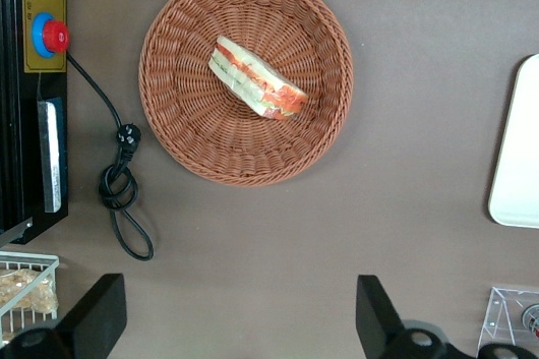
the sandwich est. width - 54 mm
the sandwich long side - 145 mm
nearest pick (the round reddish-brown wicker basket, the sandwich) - the sandwich
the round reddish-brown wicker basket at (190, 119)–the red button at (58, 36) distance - 204 mm
